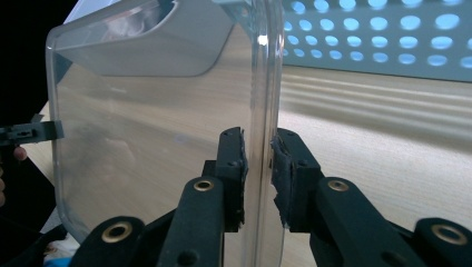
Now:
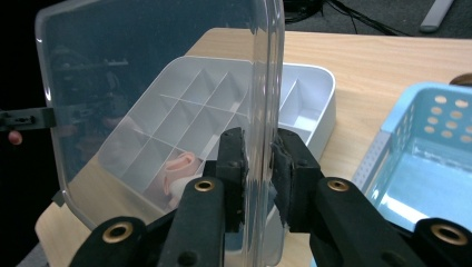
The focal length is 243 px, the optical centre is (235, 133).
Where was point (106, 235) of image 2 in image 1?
on the gripper
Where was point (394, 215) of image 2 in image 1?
out of view
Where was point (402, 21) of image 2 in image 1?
out of view
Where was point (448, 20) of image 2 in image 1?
out of view
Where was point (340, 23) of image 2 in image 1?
out of view
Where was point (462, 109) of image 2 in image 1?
out of view
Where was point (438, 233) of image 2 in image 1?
on the gripper
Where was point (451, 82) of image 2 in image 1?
out of view
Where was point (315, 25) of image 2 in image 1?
out of view
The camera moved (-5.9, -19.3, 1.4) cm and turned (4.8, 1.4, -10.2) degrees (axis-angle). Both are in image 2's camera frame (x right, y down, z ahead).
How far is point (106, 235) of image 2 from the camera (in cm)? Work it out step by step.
In image 1: it moves with the camera, so can't triangulate
Depth by eye ≈ 5.6 cm
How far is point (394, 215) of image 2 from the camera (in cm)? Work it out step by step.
In image 1: out of view, so can't triangulate
Depth by eye ≈ 24.4 cm
